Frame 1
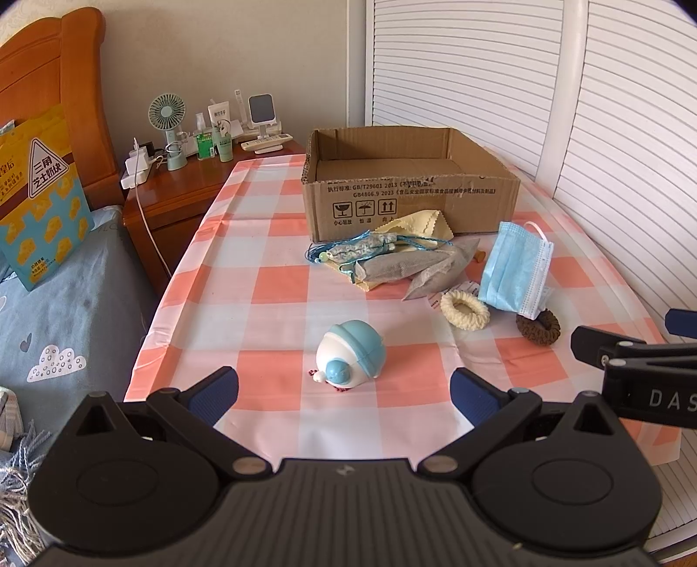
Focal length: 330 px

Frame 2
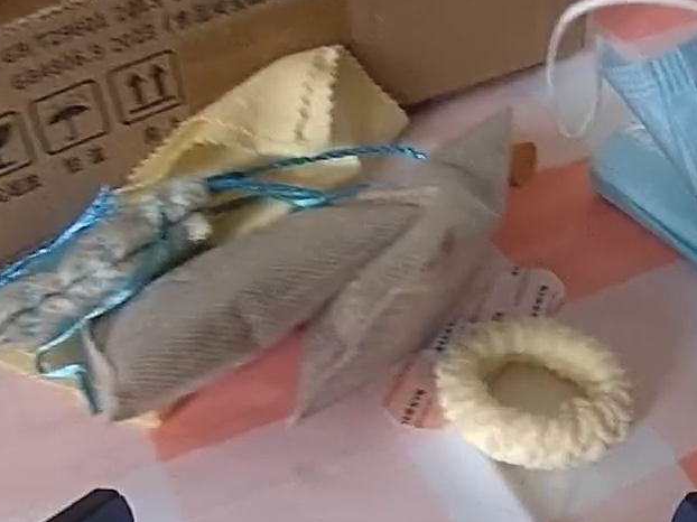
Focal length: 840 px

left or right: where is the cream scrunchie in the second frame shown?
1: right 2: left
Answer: 1
